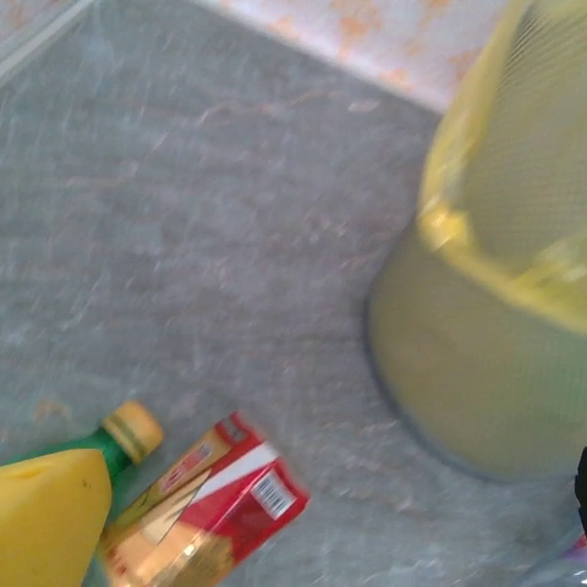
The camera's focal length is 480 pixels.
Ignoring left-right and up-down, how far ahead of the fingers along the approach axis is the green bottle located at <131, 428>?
123 millimetres
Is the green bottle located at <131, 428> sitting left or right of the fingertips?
left
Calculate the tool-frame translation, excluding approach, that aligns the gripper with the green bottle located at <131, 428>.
left: 108 millimetres, then down: 99 millimetres
